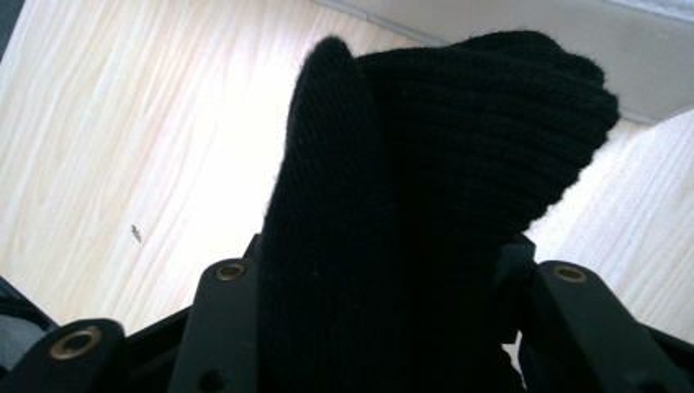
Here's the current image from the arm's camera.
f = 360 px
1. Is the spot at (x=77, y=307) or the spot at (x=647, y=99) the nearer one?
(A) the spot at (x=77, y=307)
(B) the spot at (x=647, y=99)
B
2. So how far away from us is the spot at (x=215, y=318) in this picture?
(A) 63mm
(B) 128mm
A
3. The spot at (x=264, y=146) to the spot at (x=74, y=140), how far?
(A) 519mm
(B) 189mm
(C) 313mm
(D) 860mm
B
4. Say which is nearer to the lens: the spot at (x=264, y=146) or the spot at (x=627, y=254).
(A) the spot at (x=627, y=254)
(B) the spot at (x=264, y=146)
A
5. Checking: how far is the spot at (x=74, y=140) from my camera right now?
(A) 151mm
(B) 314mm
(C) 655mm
B
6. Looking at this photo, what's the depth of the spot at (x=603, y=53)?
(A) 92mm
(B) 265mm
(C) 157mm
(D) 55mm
C
